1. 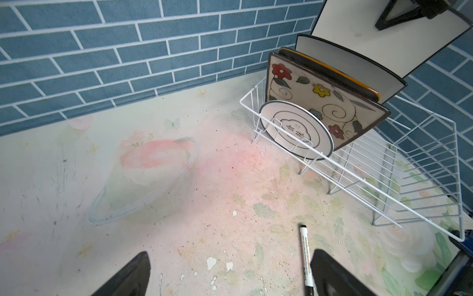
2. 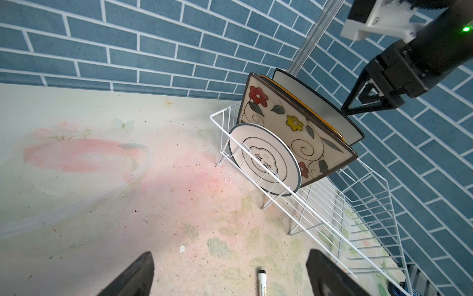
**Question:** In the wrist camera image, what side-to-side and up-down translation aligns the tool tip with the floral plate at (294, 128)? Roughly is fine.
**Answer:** Needs 0.12 m to the right and 0.00 m up to point at the floral plate at (294, 128).

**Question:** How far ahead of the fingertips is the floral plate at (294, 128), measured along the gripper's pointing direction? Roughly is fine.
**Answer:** Approximately 0.23 m.

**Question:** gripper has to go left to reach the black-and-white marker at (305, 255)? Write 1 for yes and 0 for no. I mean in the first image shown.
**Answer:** 0

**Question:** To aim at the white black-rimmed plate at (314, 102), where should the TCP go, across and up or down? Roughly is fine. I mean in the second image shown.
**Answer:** 0.17 m to the right and 0.04 m up, then it's aligned.

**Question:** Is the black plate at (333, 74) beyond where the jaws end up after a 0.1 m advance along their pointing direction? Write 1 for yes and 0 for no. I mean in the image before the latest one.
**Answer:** 1

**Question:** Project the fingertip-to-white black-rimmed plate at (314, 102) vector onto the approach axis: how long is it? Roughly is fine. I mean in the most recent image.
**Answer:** 0.28 m more.

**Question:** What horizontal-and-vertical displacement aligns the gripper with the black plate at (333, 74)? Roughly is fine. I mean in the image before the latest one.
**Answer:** Move 0.18 m to the right and 0.09 m up to align with the black plate at (333, 74).

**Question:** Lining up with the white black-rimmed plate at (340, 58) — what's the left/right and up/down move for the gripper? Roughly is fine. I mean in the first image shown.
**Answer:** Approximately 0.21 m to the right and 0.11 m up.

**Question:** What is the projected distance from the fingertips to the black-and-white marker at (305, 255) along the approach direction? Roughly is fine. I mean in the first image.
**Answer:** 0.15 m.

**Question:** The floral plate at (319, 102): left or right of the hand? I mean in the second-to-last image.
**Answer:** My answer: right.

